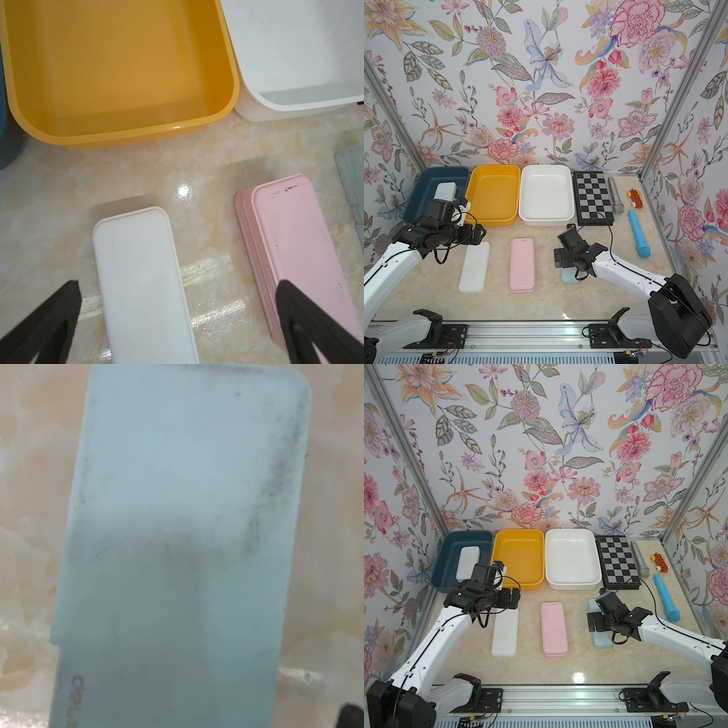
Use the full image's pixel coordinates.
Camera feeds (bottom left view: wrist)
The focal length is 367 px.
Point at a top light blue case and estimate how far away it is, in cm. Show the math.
Pixel: (185, 550)
Endpoints: (55, 603), (282, 632)
Span in the image = sqrt((282 - 55)**2 + (632 - 603)**2) = 229 px
Actual span ~ 6.3 cm
Depth = focal length * actual span / span in the image = 367 * 6.3 / 229 = 10.1 cm
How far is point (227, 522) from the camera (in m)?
0.101
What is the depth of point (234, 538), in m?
0.101
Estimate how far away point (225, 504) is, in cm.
10.2
